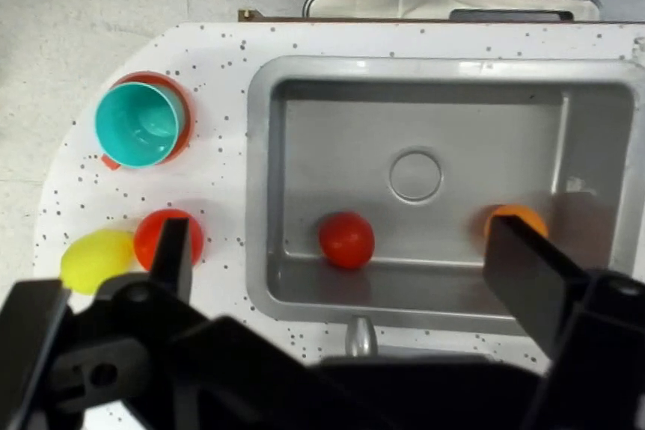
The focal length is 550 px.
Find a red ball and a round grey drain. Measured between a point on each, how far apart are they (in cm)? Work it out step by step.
Red ball: at (347, 239), depth: about 41.6 cm
Round grey drain: at (414, 173), depth: about 43.1 cm
Gap across the image: about 7.4 cm
Depth gap = 43.1 - 41.6 = 1.5 cm
Straight-line distance = sqrt(gap across the image^2 + depth gap^2) = sqrt(7.4^2 + 1.5^2) = 7.6 cm
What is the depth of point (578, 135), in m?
0.391
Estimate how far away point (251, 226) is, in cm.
38.2
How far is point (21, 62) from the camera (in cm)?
96.6
